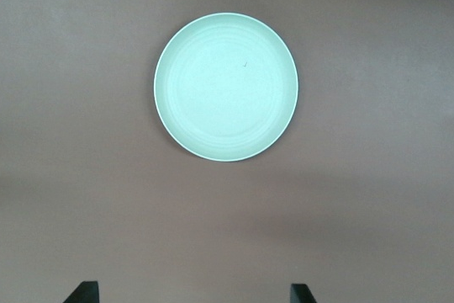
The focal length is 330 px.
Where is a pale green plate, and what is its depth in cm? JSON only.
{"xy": [225, 82], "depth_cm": 52.4}
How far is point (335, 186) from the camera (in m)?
0.578
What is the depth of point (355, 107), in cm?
54.6
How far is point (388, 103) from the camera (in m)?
0.546
